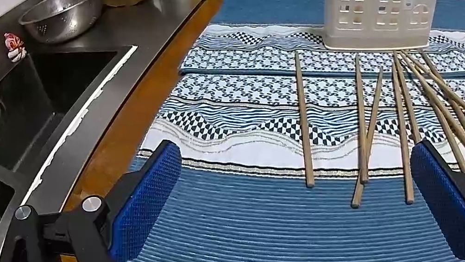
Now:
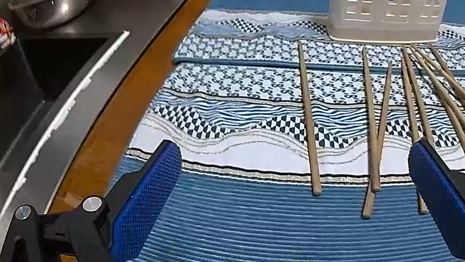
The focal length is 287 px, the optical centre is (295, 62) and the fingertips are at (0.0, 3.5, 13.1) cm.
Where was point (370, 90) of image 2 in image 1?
[362, 93]
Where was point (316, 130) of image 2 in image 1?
[310, 130]
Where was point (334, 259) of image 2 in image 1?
[326, 244]
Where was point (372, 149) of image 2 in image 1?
[361, 145]
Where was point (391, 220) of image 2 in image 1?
[379, 209]
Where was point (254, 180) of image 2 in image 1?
[254, 174]
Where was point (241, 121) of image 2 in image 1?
[242, 123]
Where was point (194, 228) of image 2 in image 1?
[199, 217]
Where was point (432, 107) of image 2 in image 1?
[420, 107]
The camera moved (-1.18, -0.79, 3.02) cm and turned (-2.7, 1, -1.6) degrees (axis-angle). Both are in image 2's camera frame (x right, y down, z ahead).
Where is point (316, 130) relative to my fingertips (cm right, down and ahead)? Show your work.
In image 1: (310, 130)
Lens distortion: small
Without the rotation = (310, 130) rotated by (2.7, -1, 1.6) degrees = (303, 116)
Disparity in y = 116 - 130 = -14 px
Pixels from centre = 116 - 62 = 54 px
Depth = (focal length * move down - pixels from centre * move ahead) / disparity = (287 * (-0.79) - 54 * 3.02) / (-14) = (-226.73 - 163.08) / (-14) = -389.81 / (-14) = 27.8 cm
Right of the camera = (x - centre x) * depth / focal length = (316 - 295) * 27.8 / 287 = 2.0 cm
Down from the camera = (y - centre y) * depth / focal length = (130 - 62) * 27.8 / 287 = 6.6 cm
From the fingertips = (right, down, depth) - fingertips = (2.0, 6.6, 27.8) - (0.0, 3.5, 13.1) = (2.0, 3.1, 14.7) cm
Would closing now pinch that exact spot? no
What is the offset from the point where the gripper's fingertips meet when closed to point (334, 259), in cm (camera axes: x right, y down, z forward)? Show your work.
In image 1: (326, 244)
Lens distortion: too large to triangulate
Estimated depth ~ 17.6 cm
Right of the camera ~ 2.9 cm
Down from the camera ~ 14.8 cm
From the fingertips = (right, down, depth) - fingertips = (2.9, 14.8, 17.6) - (0.0, 3.5, 13.1) = (2.9, 11.3, 4.5) cm
Would closing now pinch that exact spot? no
